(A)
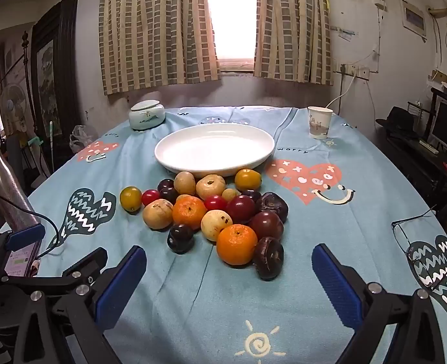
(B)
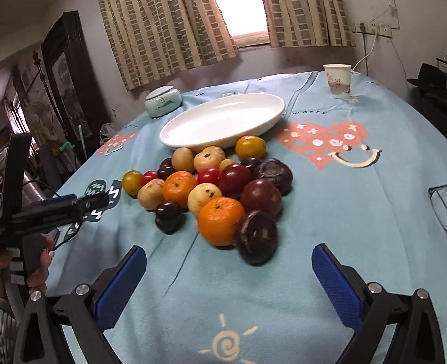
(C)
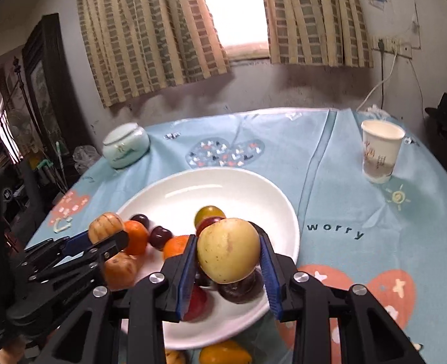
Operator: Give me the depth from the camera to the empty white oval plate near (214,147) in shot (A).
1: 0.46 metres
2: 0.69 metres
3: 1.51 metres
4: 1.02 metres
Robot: 1: 0.46 metres
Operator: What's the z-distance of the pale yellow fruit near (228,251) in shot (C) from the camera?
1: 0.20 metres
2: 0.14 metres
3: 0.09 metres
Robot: 3: 0.09 metres
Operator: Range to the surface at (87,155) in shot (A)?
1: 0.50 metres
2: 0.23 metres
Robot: 1: 0.50 metres
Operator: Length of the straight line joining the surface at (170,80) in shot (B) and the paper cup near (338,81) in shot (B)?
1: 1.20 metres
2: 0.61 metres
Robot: 1: 1.20 metres
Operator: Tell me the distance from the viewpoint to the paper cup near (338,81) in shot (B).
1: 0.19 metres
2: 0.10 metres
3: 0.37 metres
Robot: 3: 0.37 metres
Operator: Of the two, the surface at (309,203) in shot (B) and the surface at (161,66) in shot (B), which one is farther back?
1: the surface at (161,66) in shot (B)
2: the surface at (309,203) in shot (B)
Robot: 1: the surface at (161,66) in shot (B)
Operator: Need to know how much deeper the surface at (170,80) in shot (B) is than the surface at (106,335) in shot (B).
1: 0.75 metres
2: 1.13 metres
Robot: 2: 1.13 metres
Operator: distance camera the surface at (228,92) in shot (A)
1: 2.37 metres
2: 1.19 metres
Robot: 2: 1.19 metres
